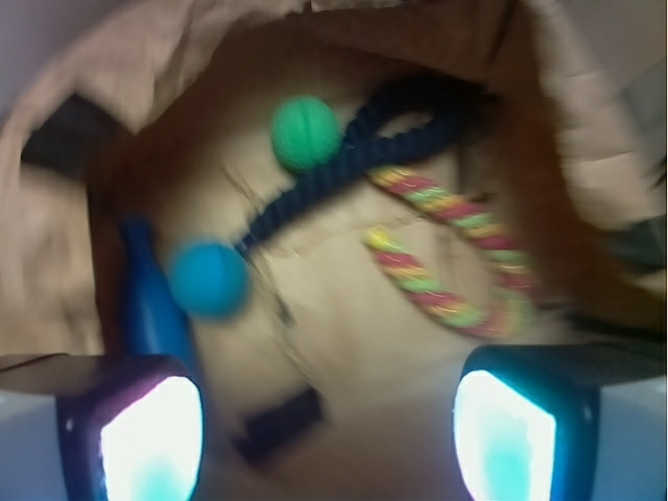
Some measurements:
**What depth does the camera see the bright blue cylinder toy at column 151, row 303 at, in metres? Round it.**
around 0.16 m

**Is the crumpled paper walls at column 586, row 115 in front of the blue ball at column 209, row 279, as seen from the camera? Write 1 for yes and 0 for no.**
1

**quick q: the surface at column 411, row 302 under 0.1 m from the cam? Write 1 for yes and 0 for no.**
0

